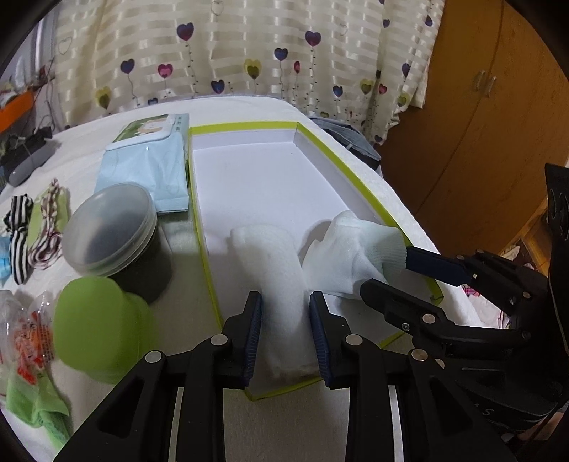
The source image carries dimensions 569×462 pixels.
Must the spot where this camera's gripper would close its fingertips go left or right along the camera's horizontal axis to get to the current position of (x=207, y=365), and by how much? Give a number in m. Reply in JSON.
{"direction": "left", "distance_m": 0.025}

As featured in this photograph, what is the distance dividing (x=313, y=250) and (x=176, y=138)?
0.475 feet

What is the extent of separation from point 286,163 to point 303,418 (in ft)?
0.844

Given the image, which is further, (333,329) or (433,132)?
(433,132)

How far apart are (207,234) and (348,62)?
33.11 inches

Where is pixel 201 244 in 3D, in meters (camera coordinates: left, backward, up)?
(0.054, -0.135, -0.002)

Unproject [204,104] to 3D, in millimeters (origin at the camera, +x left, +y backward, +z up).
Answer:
(170, -381, 294)

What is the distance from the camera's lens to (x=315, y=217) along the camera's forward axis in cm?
20.5

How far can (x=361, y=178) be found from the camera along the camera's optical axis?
269 millimetres

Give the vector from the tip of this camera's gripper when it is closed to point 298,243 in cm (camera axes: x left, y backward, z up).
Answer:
(-1.2, -5.1, 3.3)

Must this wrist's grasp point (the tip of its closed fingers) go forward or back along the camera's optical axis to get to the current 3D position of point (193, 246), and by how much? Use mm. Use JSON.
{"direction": "forward", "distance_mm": 35}

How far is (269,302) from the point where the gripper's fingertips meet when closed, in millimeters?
18

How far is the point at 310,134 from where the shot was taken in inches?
10.25

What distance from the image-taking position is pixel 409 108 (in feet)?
2.357

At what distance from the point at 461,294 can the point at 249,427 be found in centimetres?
23.7

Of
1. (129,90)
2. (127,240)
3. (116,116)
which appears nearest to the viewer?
(127,240)

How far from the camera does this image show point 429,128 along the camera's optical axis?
673 millimetres

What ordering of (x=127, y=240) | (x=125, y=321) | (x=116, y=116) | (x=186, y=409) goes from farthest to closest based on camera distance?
(x=116, y=116), (x=127, y=240), (x=125, y=321), (x=186, y=409)

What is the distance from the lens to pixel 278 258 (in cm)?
12.8

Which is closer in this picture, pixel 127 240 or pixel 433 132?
pixel 127 240

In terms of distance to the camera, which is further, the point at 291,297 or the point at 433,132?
the point at 433,132

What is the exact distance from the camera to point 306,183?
9.36 inches

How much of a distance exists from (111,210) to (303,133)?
24.9 centimetres

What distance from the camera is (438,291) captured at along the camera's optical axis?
135 mm

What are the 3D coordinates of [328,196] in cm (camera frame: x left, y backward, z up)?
(-4.8, -23.0, 4.9)

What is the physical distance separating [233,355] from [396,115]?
3.373 feet

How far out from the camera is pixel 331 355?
2.82 inches
